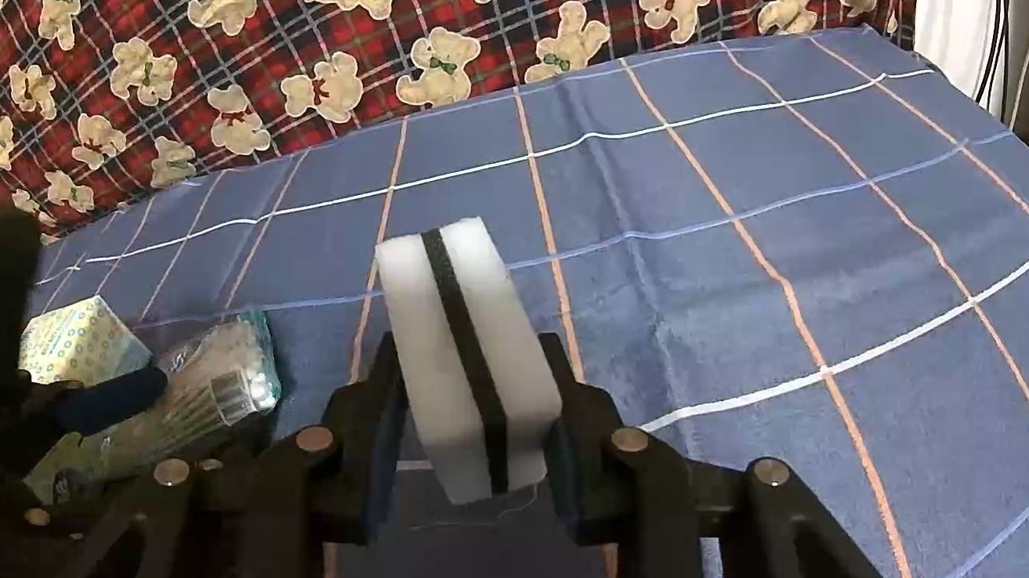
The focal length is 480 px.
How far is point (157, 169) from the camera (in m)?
0.41
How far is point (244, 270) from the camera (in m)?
0.28
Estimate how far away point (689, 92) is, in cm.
29.5
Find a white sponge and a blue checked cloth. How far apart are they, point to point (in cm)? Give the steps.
White sponge: pixel (483, 399), depth: about 8.2 cm
Blue checked cloth: pixel (788, 247), depth: about 17.5 cm
Offset across the image: about 13.8 cm
Depth offset = 17.5 - 8.2 = 9.3 cm
Straight-line distance = sqrt(offset across the image^2 + depth offset^2) = sqrt(13.8^2 + 9.3^2) = 16.6 cm
